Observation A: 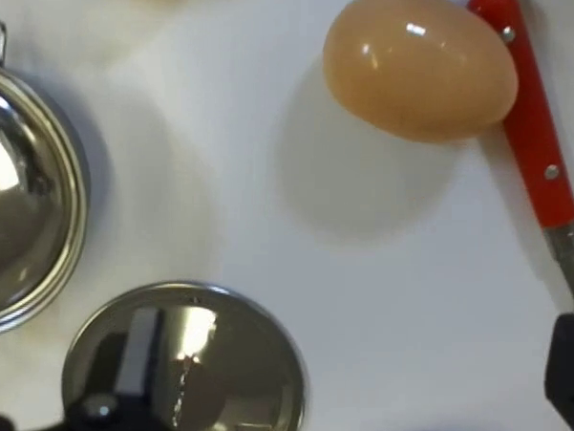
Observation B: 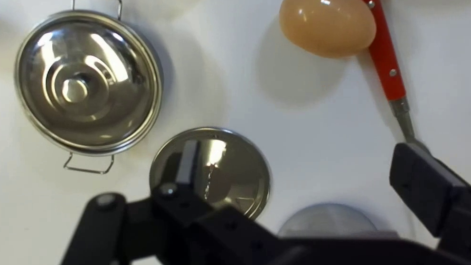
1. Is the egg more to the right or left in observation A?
right
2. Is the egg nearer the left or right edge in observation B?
right
